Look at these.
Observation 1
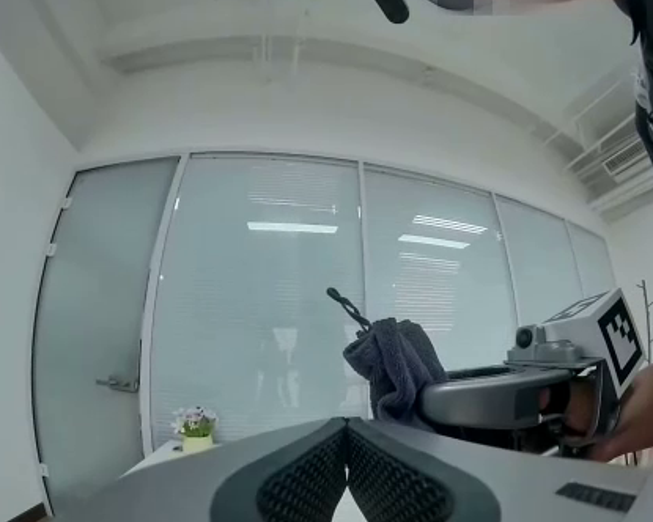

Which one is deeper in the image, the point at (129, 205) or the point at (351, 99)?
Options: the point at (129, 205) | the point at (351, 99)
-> the point at (351, 99)
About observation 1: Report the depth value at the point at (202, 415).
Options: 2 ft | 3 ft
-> 3 ft
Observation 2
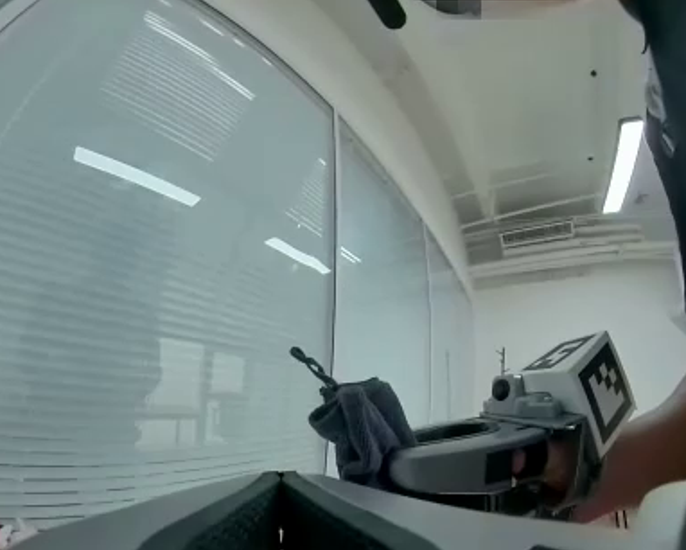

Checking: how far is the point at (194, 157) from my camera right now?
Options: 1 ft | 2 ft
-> 2 ft
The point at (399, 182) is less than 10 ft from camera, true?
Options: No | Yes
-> Yes
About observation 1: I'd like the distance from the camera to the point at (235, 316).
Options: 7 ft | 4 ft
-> 4 ft
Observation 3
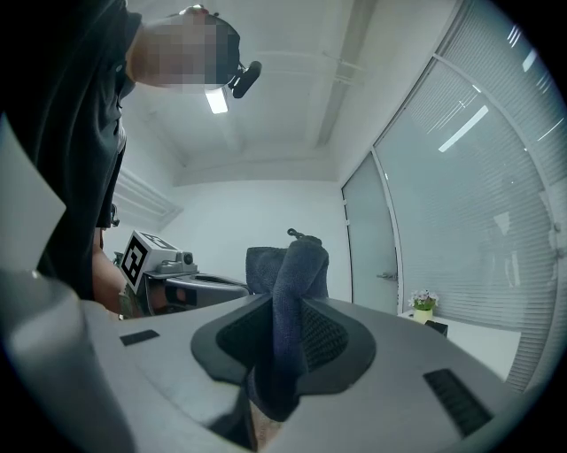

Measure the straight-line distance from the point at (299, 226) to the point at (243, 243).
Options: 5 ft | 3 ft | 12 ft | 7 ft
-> 3 ft
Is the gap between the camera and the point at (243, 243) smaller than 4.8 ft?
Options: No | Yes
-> No
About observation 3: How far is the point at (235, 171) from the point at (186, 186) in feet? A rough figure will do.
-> 3 ft
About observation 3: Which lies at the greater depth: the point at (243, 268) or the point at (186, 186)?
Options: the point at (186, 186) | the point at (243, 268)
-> the point at (186, 186)
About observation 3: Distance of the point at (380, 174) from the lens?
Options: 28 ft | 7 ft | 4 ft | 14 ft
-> 4 ft
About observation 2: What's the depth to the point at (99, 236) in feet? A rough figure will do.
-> 1 ft
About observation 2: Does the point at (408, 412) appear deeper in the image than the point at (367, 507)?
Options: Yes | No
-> Yes
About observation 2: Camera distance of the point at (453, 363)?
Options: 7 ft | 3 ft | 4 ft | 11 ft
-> 7 ft
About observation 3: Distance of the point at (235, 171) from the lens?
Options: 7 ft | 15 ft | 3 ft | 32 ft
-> 7 ft
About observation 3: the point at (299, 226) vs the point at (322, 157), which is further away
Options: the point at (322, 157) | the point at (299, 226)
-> the point at (322, 157)
